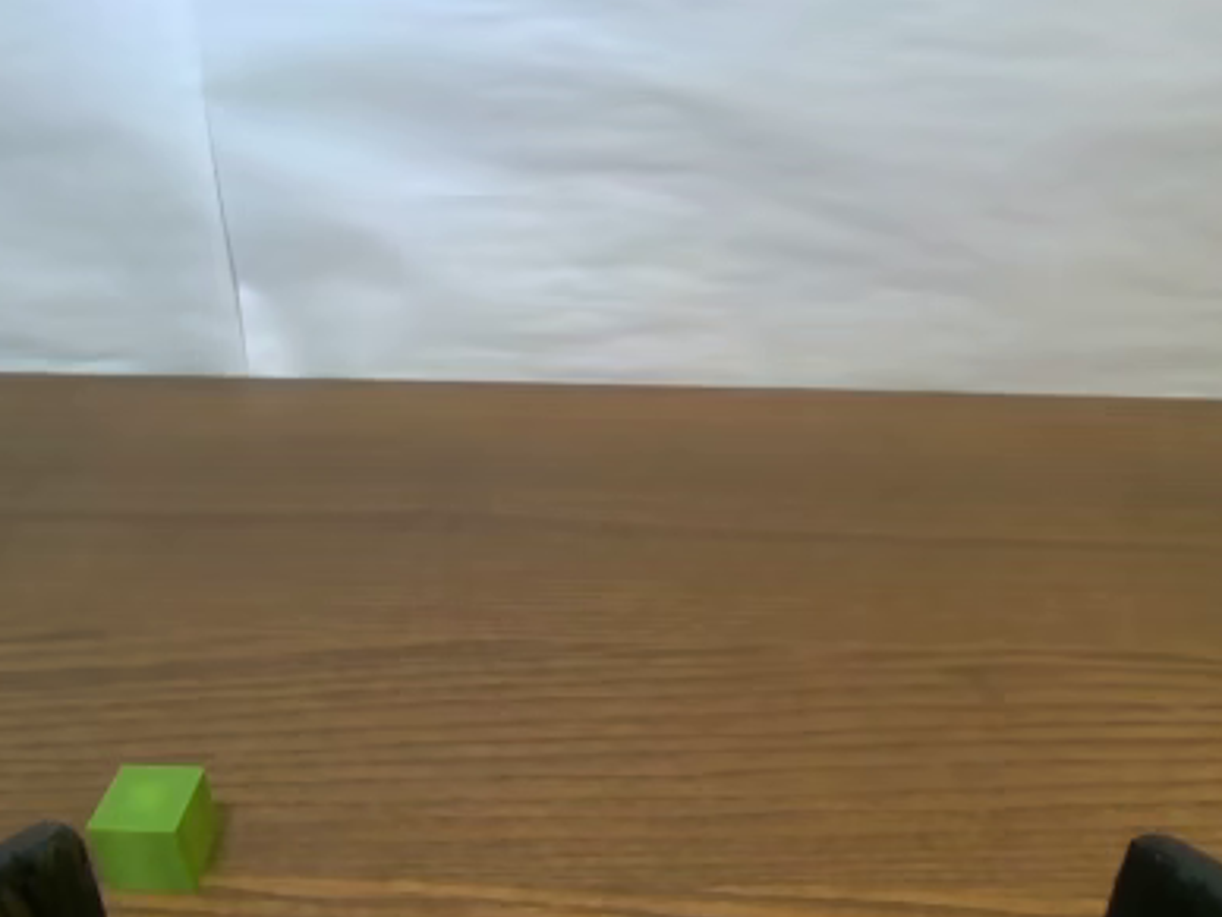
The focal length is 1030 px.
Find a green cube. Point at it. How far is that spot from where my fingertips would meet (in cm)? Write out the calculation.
Where the fingertips would meet: at (599, 889), depth ≈ 9.9 cm
Green cube: at (149, 830), depth ≈ 30.2 cm
Ahead = object depth - fingertip depth = 30.2 - 9.9 = 20.3 cm
Right of the fingertips ≈ -13.2 cm
Down from the fingertips ≈ 4.5 cm
Distance = √(ahead² + right² + down²) = √(20.3² + (-13.2)² + 4.5²) = 24.6 cm
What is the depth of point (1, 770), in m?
0.355
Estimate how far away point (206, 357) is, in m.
0.642
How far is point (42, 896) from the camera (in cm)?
8.9
